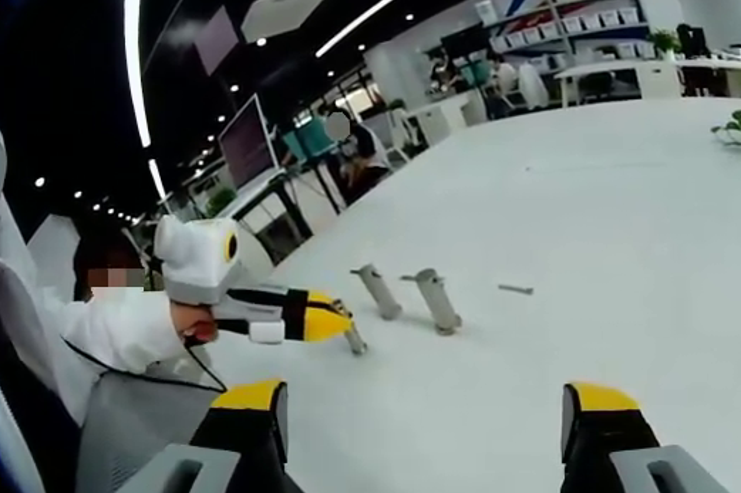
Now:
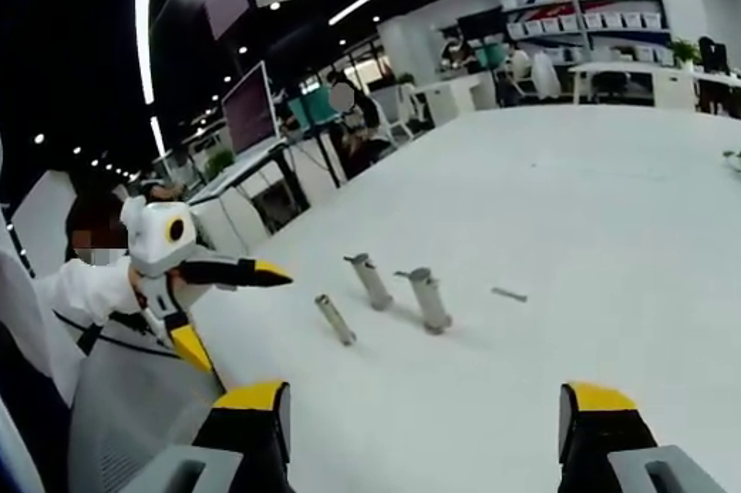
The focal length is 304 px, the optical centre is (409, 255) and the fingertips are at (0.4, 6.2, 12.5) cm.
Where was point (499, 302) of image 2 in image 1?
[505, 297]
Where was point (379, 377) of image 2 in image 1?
[391, 381]
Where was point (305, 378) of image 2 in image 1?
[316, 390]
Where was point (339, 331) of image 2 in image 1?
[350, 341]
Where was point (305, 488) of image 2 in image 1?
out of view
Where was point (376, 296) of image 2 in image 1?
[385, 306]
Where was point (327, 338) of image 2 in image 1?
[339, 350]
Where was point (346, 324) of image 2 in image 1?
[357, 333]
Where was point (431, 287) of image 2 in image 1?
[438, 286]
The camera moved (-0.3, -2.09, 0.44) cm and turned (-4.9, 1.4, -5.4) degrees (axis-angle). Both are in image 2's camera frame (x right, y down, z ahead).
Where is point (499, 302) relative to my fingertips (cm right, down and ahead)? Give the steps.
Same point in image 1: (505, 297)
Lens distortion: small
Corrected for the turn = (505, 297) rotated by (4.9, -1.4, 5.4) degrees = (493, 279)
Parallax in y = 279 - 302 = -23 px
Pixels from centre = 279 - 255 = 24 px
Depth = (focal length * move down - pixels from centre * move ahead) / parallax = (304 * (-2.09) - 24 * 0.44) / (-23) = (-635.36 - 10.56) / (-23) = -645.92 / (-23) = 28.1 cm
Right of the camera: about 8.6 cm
Down from the camera: about 4.5 cm
Offset = (right, down, depth) - fingertips = (8.6, 4.5, 28.1) - (0.4, 6.2, 12.5) = (8.2, -1.7, 15.6) cm
Between the fingers? no
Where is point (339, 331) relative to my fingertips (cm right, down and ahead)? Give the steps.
Same point in image 1: (350, 341)
Lens distortion: small
Corrected for the turn = (350, 341) rotated by (4.9, -1.4, 5.4) degrees = (337, 308)
Parallax in y = 308 - 331 = -23 px
Pixels from centre = 308 - 255 = 53 px
Depth = (focal length * move down - pixels from centre * move ahead) / parallax = (304 * (-2.09) - 53 * 0.44) / (-23) = (-635.36 - 23.32) / (-23) = -658.68 / (-23) = 28.6 cm
Right of the camera: about -6.9 cm
Down from the camera: about 7.5 cm
Offset = (right, down, depth) - fingertips = (-6.9, 7.5, 28.6) - (0.4, 6.2, 12.5) = (-7.3, 1.3, 16.1) cm
Between the fingers? no
